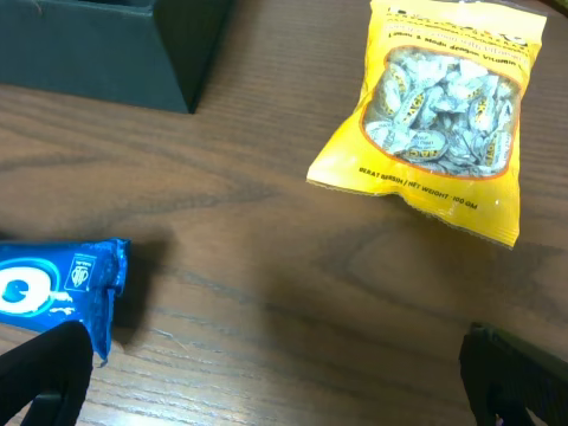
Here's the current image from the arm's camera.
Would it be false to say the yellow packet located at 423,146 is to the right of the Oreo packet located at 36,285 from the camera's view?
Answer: no
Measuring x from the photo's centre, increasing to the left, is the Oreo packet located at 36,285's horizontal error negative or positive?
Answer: positive
